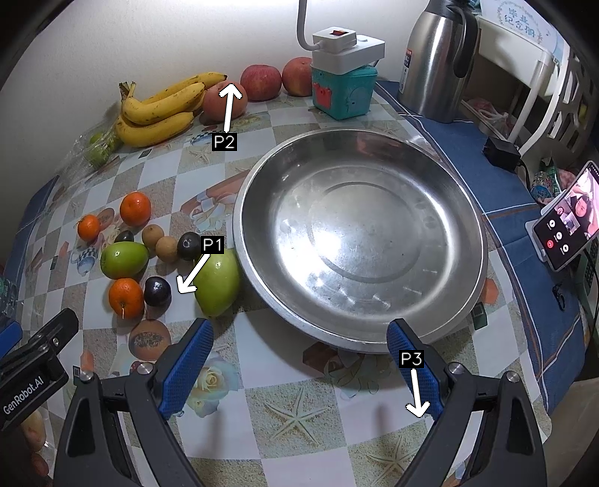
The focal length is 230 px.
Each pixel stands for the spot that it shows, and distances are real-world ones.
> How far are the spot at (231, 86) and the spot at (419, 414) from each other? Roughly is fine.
around 18 inches
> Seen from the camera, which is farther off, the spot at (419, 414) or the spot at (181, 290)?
the spot at (181, 290)
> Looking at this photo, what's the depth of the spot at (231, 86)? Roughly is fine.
around 10 inches
